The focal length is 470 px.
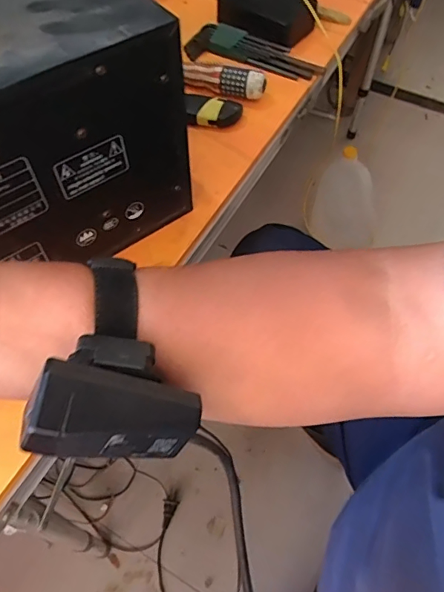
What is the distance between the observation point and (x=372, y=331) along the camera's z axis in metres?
0.233

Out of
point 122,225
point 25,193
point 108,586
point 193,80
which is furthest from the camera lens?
point 108,586

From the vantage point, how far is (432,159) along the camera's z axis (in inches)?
55.07

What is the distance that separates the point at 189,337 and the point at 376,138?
54.44 inches

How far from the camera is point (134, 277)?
9.35 inches

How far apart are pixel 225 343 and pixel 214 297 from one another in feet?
0.078

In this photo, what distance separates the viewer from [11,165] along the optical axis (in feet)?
0.997

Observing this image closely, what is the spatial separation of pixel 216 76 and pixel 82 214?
0.270 m

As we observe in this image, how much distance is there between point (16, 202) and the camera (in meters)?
0.325

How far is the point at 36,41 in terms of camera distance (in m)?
0.285

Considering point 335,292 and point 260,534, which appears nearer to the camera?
point 335,292

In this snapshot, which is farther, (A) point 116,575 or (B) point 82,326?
(A) point 116,575

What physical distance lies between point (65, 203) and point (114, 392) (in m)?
0.209

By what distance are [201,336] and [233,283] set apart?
1.32 inches

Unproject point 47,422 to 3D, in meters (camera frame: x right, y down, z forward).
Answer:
(-0.065, 0.047, 0.176)

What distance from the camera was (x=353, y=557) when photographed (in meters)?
0.355

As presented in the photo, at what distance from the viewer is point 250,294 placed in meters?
0.237

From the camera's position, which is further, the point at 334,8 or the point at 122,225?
the point at 334,8

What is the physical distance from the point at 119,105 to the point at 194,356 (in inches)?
7.72

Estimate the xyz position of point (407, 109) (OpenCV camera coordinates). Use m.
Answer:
(0.528, -0.535, 1.306)

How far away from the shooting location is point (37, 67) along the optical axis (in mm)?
268

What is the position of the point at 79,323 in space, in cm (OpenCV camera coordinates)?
(-6.7, 1.2, 21.9)

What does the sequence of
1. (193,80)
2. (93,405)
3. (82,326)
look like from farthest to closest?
(193,80), (82,326), (93,405)
